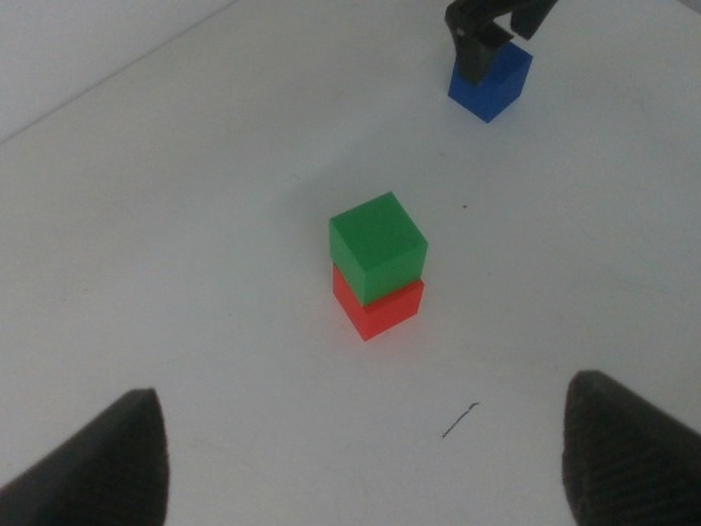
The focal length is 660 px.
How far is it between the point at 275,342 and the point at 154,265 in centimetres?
13.3

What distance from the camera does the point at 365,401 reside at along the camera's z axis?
1.612 ft

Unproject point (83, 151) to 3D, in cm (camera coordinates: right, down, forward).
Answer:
(-25.7, -10.8, 64.1)

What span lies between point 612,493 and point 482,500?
37.5 cm

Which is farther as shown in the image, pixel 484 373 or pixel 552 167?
pixel 552 167

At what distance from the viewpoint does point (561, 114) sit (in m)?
0.65

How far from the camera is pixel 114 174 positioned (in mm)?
626

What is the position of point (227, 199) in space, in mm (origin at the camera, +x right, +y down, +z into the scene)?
(-113, -58, 608)

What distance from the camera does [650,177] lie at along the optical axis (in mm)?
597

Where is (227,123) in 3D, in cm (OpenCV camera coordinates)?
(-12.3, -13.9, 66.0)

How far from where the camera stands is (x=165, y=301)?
54.6 centimetres

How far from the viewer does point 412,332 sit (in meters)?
0.52

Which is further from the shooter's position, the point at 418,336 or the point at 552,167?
the point at 552,167

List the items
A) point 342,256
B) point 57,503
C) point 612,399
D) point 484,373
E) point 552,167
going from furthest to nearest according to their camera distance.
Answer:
1. point 552,167
2. point 484,373
3. point 342,256
4. point 612,399
5. point 57,503

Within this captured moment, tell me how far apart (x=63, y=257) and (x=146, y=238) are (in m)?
0.07

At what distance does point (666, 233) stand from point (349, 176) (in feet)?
0.92

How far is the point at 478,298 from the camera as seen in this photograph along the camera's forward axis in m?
0.54

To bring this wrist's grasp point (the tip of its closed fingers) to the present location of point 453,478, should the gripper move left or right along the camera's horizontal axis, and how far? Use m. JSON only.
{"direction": "right", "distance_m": 0.068}

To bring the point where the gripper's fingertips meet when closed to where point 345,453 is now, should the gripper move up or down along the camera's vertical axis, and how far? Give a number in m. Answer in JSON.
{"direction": "down", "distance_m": 0.105}

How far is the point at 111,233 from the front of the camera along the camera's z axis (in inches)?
23.15

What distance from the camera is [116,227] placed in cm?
59.1

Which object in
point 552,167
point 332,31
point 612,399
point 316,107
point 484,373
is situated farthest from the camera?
point 332,31

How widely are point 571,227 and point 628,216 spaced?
0.05 meters

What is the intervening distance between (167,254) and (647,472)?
524mm

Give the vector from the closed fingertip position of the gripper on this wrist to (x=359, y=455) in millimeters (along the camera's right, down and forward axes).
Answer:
(3, 105, 351)

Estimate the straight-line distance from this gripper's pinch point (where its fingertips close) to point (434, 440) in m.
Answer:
0.37

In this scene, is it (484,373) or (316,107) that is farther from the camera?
(316,107)
